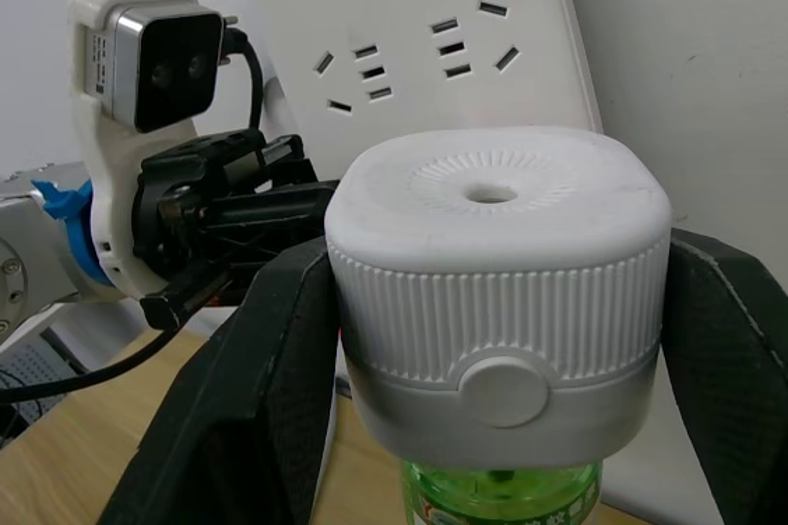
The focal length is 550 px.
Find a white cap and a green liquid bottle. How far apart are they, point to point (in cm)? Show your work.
White cap: pixel (498, 256), depth ≈ 7.4 cm
Green liquid bottle: pixel (439, 496), depth ≈ 9.8 cm
Gap in the image plane ≈ 4.7 cm
Depth gap = 9.8 - 7.4 = 2.4 cm
Total distance = √(gap in the image plane² + depth gap²) = √(4.7² + 2.4²) = 5.3 cm
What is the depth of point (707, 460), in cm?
7.8
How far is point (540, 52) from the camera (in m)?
0.142
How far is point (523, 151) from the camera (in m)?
0.113
